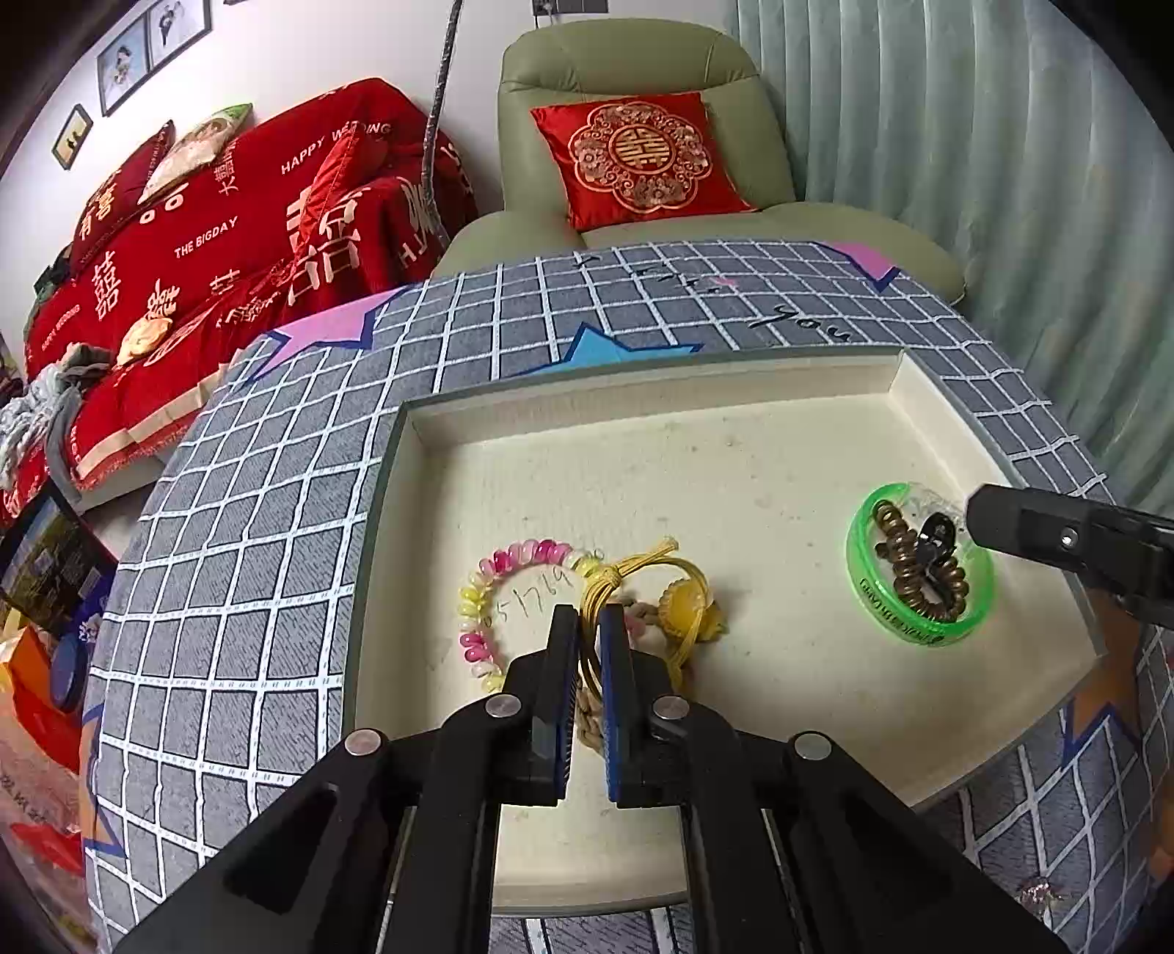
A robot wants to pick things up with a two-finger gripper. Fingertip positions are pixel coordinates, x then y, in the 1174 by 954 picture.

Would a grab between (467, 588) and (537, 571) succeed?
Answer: No

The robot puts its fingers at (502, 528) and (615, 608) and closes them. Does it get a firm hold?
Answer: Yes

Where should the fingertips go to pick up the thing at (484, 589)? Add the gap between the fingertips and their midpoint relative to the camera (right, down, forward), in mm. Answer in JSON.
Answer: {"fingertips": [[473, 556], [535, 611]], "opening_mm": 38, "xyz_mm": [-36, 32, 177]}

